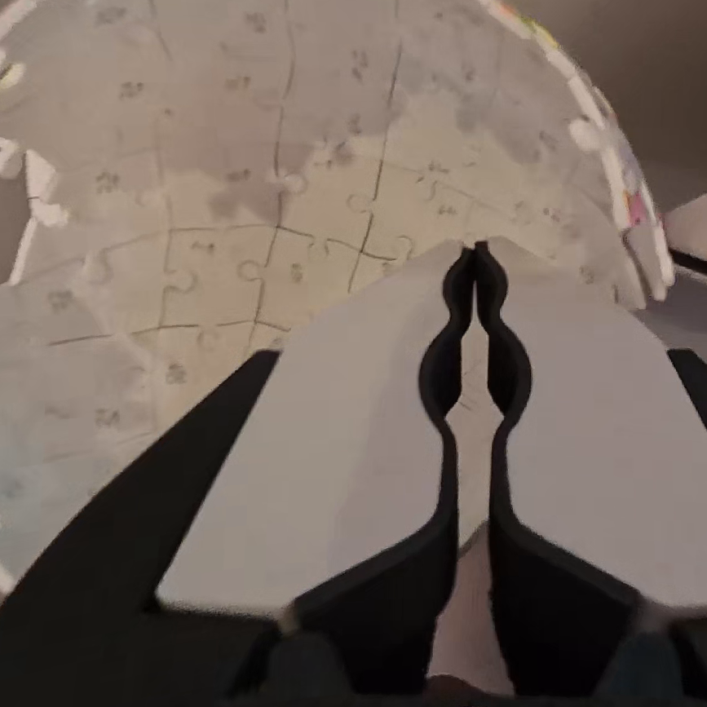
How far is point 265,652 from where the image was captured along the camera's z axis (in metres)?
0.065

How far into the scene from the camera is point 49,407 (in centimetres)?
14.9

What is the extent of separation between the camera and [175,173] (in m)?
0.152

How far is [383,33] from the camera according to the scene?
0.119 meters

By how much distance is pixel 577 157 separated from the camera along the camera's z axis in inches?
4.24

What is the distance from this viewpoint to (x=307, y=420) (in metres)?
0.087

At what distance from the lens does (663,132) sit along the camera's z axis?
17.1 centimetres

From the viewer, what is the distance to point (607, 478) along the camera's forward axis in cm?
7.3
